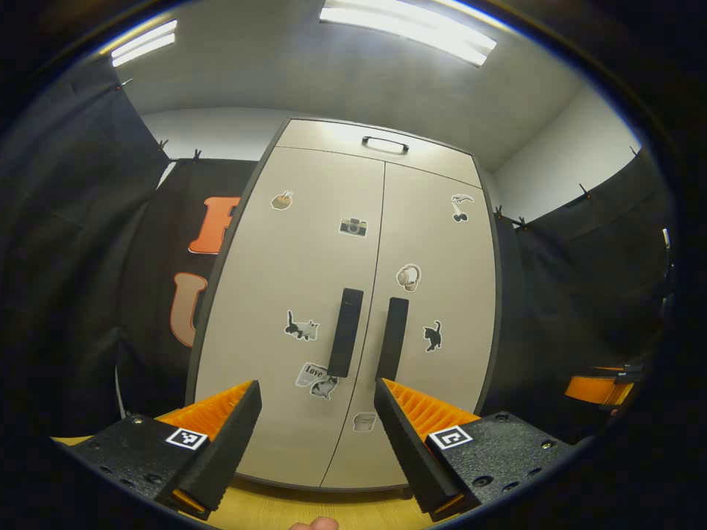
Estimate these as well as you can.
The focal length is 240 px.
<question>Taking depth into account, what's the distance between the beige cabinet at (308, 258) and the spot at pixel (292, 307)? Reply in plain English.</question>
<answer>Roughly 9.0 centimeters in a straight line.</answer>
<question>Taking depth into account, what's the distance between the spot at pixel (199, 346) and the spot at pixel (398, 355)? Reply in plain English.</question>
<answer>Roughly 30.2 centimeters in a straight line.</answer>
<question>Taking depth into account, what's the distance between the spot at pixel (277, 213) and the spot at pixel (321, 270)? Reply in plain English.</question>
<answer>Roughly 14.1 centimeters in a straight line.</answer>
<question>Taking depth into account, what's the distance between the spot at pixel (231, 227) and the spot at pixel (310, 124)? Reply in plain English.</question>
<answer>Roughly 37.6 centimeters in a straight line.</answer>
<question>Which is closest to the camera between the spot at pixel (199, 346) and the spot at pixel (310, 124)? Reply in plain English.</question>
<answer>The spot at pixel (199, 346).</answer>
